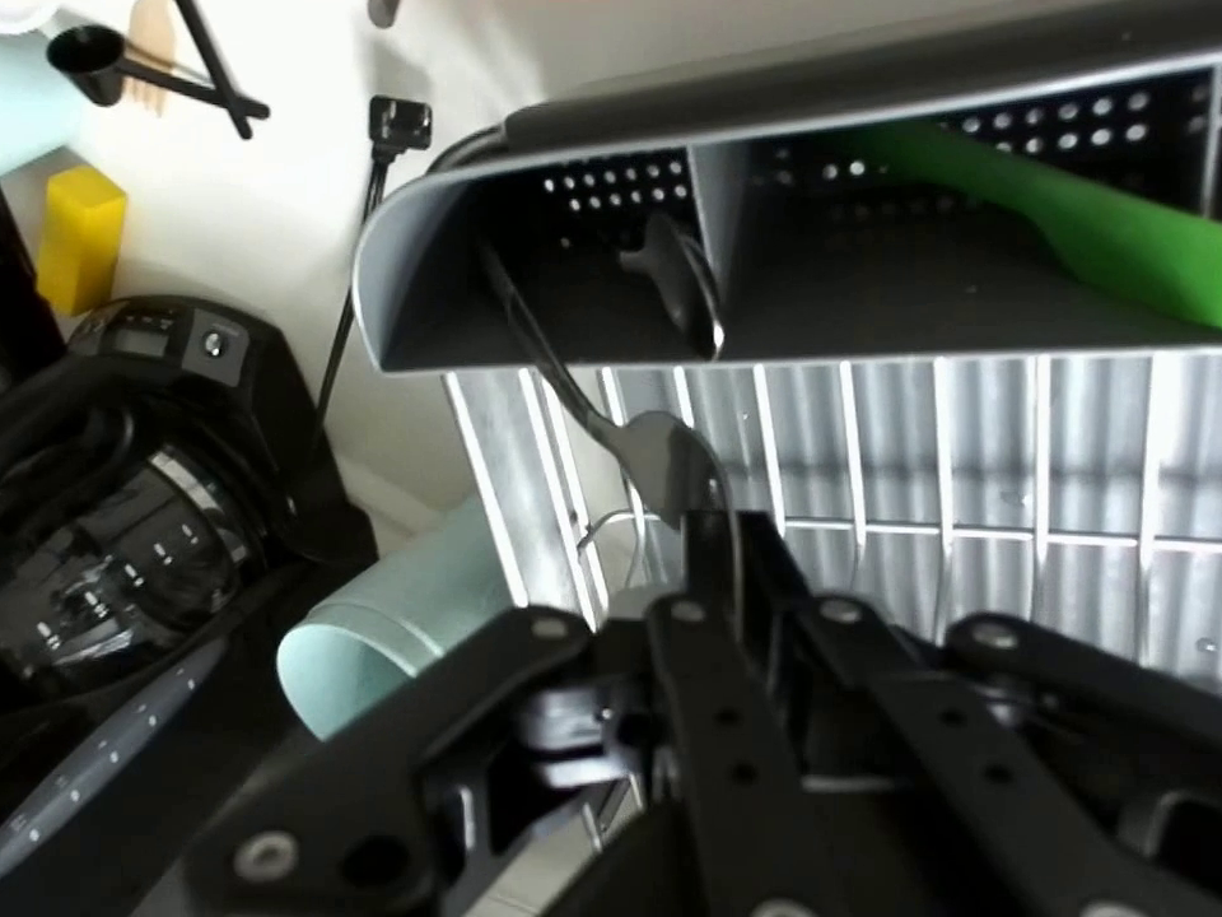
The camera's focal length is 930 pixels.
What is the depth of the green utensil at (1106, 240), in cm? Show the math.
Physical size ≈ 2.2 cm
Endpoints: (1092, 285), (1122, 191)
Size in pixels = √((1122 - 1092)² + (285 - 191)²) = 99 px
Distance = focal length × physical size / size in pixels = 930 × 2.2 / 99 = 20.7 cm
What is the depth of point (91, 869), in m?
0.412
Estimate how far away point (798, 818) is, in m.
0.080
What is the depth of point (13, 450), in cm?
41.5
